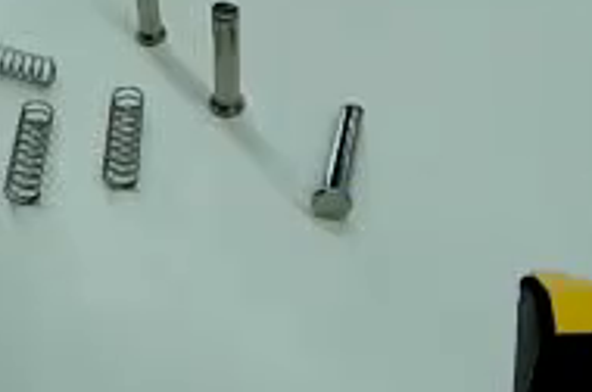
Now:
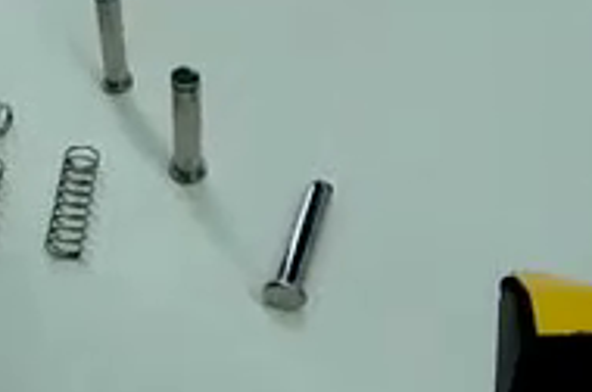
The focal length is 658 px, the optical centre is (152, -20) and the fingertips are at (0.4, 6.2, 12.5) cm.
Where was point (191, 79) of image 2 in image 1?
[230, 11]
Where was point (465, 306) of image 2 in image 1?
[490, 233]
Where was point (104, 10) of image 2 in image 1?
out of view
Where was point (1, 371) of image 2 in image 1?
[66, 297]
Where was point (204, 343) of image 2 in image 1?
[249, 257]
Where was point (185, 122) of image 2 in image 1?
[224, 59]
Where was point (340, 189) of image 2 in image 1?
[369, 113]
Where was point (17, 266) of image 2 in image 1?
[73, 200]
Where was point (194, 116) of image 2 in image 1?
[235, 47]
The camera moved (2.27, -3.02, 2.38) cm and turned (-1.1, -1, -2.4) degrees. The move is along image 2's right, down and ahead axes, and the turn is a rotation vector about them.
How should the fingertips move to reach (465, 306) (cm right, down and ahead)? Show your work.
Match in image 1: (490, 233)
Lens distortion: too large to triangulate
Depth by eye ≈ 21.5 cm
Right of the camera ≈ 12.4 cm
Down from the camera ≈ 12.9 cm
From the fingertips = (right, down, depth) − fingertips = (12.4, 12.9, 21.5) − (0.4, 6.2, 12.5) = (12.0, 6.7, 9.0) cm
If I closed now, would that point be between the fingertips? no
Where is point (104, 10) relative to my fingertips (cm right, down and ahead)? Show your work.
Match in image 1: out of view, so can't triangulate
Depth by eye ≈ 30.3 cm
Right of the camera = (x − centre x) × depth / focal length = (104 − 152) × 30.3 / 658 = -2.2 cm
Down from the camera = (y − centre y) × depth / focal length = (10 − (-20)) × 30.3 / 658 = 1.4 cm
From the fingertips = (right, down, depth) − fingertips = (-2.2, 1.4, 30.3) − (0.4, 6.2, 12.5) = (-2.6, -4.8, 17.8) cm
If I closed now, would that point be between the fingertips? no
